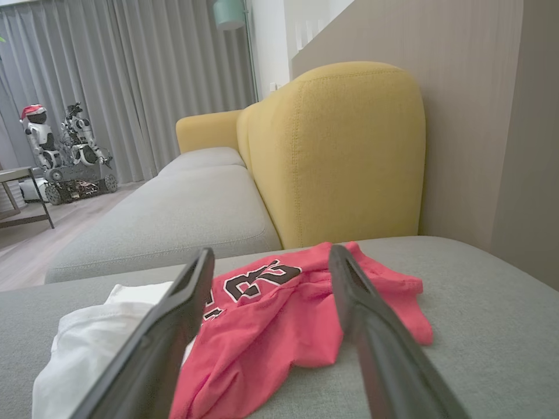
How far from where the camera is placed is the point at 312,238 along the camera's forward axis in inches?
24.77

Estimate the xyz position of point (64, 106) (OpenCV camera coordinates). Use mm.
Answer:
(-2465, -1185, 3243)

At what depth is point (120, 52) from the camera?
323.7cm

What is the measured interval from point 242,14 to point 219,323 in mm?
3343

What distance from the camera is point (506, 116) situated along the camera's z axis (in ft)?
1.493

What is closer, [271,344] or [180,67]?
[271,344]

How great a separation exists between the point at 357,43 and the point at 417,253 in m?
0.743

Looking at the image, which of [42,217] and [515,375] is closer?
[515,375]

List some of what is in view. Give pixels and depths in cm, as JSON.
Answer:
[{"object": "garment", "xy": [273, 315], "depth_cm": 25.9}, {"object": "yellow backrest", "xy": [337, 151], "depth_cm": 57.3}]

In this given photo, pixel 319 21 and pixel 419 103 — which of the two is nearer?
pixel 419 103

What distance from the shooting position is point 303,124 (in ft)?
1.859

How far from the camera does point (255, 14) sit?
2693mm

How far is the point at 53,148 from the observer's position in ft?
10.080

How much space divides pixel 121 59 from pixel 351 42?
3.265 metres

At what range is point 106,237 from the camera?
2.243ft

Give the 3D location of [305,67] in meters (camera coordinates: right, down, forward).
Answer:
(0.131, -0.705, 1.493)

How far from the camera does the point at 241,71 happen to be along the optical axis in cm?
350.1

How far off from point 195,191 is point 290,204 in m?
0.475
